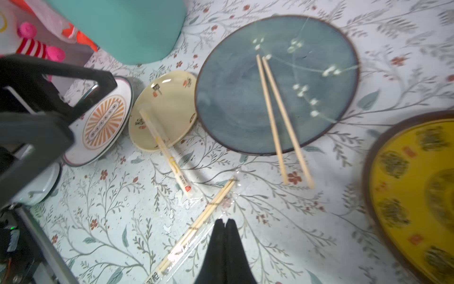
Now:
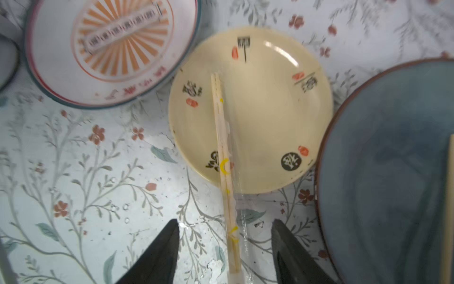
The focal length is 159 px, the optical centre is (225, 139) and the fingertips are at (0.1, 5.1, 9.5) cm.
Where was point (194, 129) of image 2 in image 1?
[146, 137]
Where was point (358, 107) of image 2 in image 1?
[205, 75]
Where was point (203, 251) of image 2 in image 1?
[170, 191]
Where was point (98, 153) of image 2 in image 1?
[106, 182]
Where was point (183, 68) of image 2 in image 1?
[131, 114]
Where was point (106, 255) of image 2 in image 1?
[122, 230]
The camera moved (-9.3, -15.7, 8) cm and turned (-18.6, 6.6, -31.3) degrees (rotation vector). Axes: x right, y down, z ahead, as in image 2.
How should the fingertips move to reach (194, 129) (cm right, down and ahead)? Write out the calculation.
Match in image 1: (146, 137)
Lens distortion: small
With the camera's turn undone = (146, 137) rotated by (18.6, -6.6, 31.3) degrees = (143, 28)
Shift in y = 28 − 129 = -101 px
Pixels from centre = 28 − 139 = -111 px
Depth = (focal length × move down − pixels from centre × move ahead) / shift = (159 × (-15.7) − (-111) × 8) / (-101) = (-2496.3 − (-888)) / (-101) = -1608.3 / (-101) = 15.9 cm
Right of the camera = (x − centre x) × depth / focal length = (194 − 225) × 15.9 / 159 = -3.1 cm
Down from the camera = (y − centre y) × depth / focal length = (129 − 139) × 15.9 / 159 = -1.0 cm
Offset = (right, down, depth) − fingertips = (-3.1, -1.0, 15.9) − (0.1, 5.1, 9.5) = (-3.2, -6.1, 6.4) cm
If I closed now, would that point be between the fingertips? no
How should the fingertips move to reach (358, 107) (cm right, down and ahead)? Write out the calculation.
Match in image 1: (205, 75)
Lens distortion: small
With the camera's turn undone = (205, 75) rotated by (18.6, -6.6, 31.3) degrees = (241, -2)
Shift in x = 241 − 358 = -117 px
Pixels from centre = 241 − 225 = 16 px
Depth = (focal length × move right − pixels from centre × move ahead) / shift = (159 × (-9.3) − 16 × 8) / (-117) = (-1478.7 − 128) / (-117) = -1606.7 / (-117) = 13.7 cm
Right of the camera ≈ 11.5 cm
Down from the camera ≈ -2.6 cm
Offset = (right, down, depth) − fingertips = (11.5, -2.6, 13.7) − (0.1, 5.1, 9.5) = (11.4, -7.7, 4.2) cm
If I closed now, would that point be between the fingertips? no
